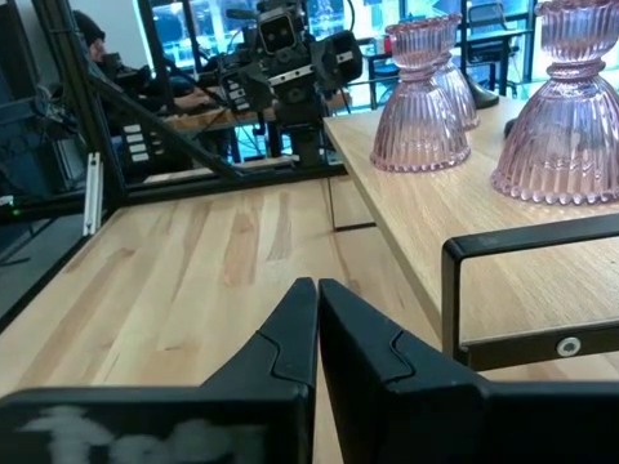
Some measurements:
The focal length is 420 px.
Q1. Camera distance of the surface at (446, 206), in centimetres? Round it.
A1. 23

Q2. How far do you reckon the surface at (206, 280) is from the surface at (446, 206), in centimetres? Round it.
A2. 32

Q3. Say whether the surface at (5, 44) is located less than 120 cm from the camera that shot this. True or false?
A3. False

